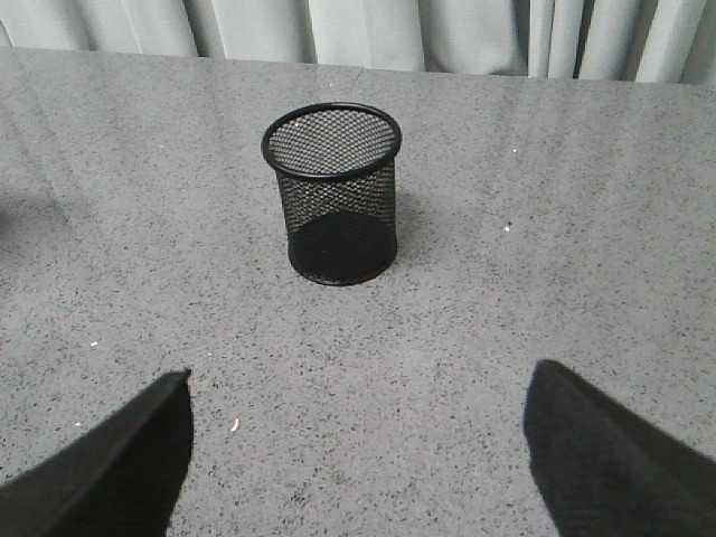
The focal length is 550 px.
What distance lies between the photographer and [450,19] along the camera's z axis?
2.084ft

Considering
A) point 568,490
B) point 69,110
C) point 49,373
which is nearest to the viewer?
point 568,490

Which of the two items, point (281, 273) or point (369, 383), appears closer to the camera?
point (369, 383)

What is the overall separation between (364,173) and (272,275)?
0.119 meters

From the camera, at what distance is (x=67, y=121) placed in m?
0.583

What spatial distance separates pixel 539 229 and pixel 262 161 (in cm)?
25.5

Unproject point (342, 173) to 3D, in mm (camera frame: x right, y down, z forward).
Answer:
(-11, -48, 318)

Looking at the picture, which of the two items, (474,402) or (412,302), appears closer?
(474,402)

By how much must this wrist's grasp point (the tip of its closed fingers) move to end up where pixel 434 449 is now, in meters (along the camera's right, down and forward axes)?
(0.038, 0.071, 0.176)

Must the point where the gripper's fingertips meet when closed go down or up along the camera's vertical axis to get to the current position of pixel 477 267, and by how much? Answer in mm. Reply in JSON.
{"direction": "up", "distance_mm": 24}

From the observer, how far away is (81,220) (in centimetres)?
45.6

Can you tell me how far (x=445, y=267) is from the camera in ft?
1.293

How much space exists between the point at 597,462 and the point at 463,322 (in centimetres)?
27.3

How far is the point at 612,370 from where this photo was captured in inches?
12.73

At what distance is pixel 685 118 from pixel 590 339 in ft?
1.007

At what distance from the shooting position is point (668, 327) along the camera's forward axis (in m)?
0.344

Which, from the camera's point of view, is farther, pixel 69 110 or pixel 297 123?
pixel 69 110

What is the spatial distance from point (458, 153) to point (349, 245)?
0.631 ft

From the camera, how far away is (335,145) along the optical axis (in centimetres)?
37.5

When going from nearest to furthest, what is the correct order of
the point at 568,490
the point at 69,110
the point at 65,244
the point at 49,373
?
the point at 568,490 → the point at 49,373 → the point at 65,244 → the point at 69,110

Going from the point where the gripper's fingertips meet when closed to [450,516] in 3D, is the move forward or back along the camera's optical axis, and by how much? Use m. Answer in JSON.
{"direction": "forward", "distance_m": 0.151}

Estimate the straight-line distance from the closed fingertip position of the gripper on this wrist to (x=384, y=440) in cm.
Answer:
19.4

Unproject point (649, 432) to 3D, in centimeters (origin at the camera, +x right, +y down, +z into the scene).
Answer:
(4.3, 2.7, 8.4)

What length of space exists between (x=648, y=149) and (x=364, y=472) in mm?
385

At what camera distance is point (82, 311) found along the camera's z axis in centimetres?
38.0

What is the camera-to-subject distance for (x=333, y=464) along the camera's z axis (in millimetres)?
290

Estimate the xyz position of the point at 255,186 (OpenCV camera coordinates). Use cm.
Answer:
(-9.4, -6.2, 48.0)
